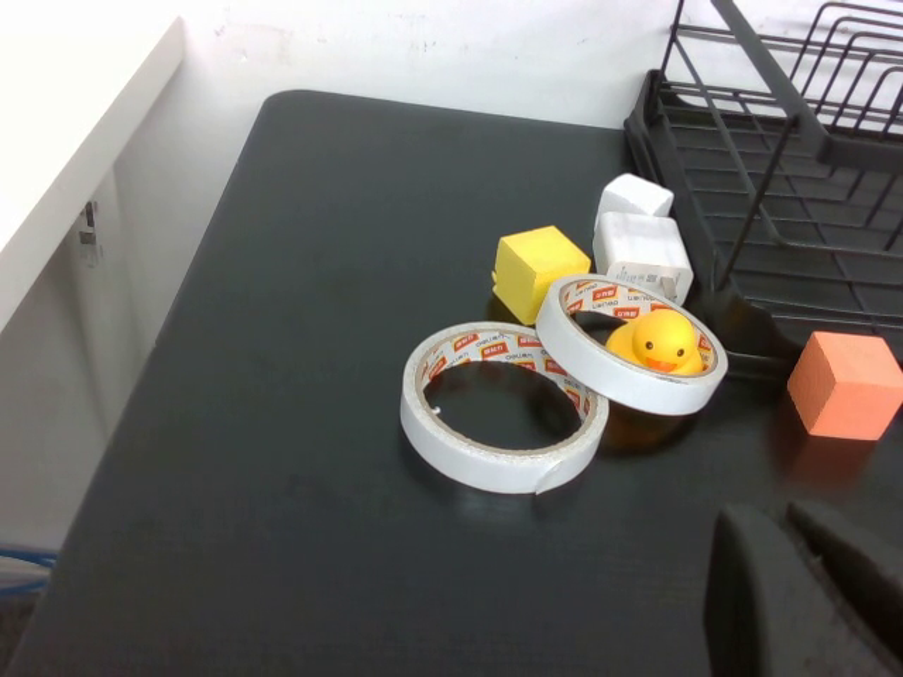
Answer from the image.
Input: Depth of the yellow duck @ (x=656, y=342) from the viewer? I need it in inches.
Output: I'd estimate 15.5 inches.
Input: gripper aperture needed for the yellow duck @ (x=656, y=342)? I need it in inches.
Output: Just about 1.6 inches.
